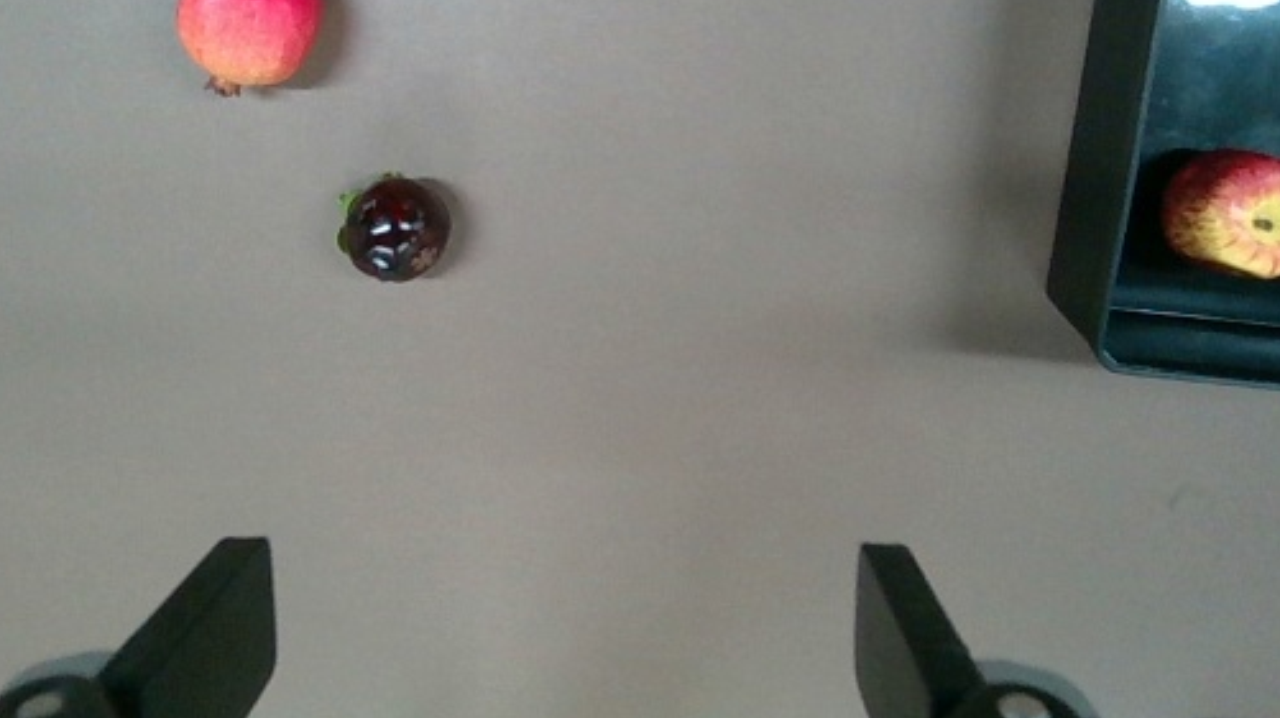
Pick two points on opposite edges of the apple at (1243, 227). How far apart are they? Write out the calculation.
Real size ≈ 6.2 cm
Opposite edges: (1233, 273), (1259, 155)
Apparent size = sqrt((1259 - 1233)^2 + (273 - 155)^2) = 121 px
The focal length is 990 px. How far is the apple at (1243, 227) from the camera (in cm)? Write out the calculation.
Distance from the camera = focal length * real size / apparent size = 990 * 6.2 / 121 = 50.7 cm
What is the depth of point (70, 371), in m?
0.635
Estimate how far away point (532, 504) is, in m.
0.631
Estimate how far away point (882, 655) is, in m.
0.134
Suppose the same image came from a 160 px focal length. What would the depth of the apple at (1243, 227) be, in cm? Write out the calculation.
Distance from the camera = focal length * real size / apparent size = 160 * 6.2 / 121 = 8.2 cm
